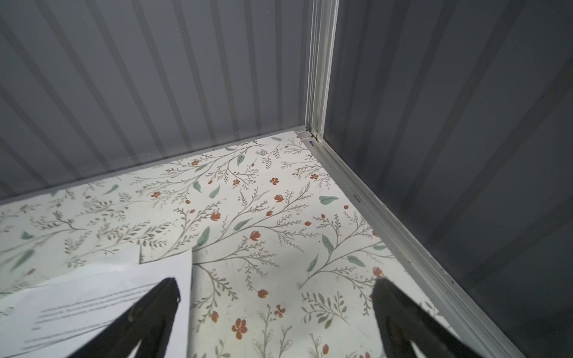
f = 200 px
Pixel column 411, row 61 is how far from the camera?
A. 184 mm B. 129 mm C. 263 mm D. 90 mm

C. 263 mm

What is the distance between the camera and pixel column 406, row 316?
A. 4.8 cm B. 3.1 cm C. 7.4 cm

C. 7.4 cm

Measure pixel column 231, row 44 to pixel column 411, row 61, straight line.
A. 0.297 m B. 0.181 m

A. 0.297 m

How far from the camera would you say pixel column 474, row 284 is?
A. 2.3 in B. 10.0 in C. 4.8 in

B. 10.0 in

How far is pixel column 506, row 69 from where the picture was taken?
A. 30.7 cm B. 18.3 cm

B. 18.3 cm

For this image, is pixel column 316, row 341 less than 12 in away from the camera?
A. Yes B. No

A. Yes

